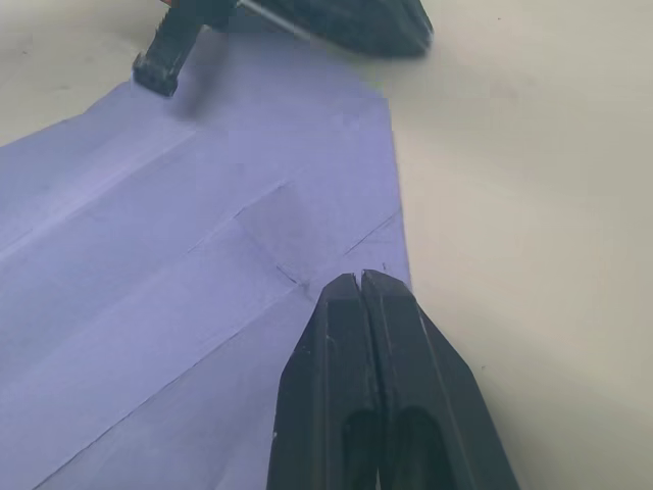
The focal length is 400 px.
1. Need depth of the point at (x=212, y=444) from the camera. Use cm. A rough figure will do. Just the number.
8
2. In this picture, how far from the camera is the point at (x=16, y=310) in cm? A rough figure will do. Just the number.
10
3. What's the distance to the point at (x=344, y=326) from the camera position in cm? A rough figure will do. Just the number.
7
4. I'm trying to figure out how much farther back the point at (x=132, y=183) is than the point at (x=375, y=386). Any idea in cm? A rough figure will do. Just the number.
6
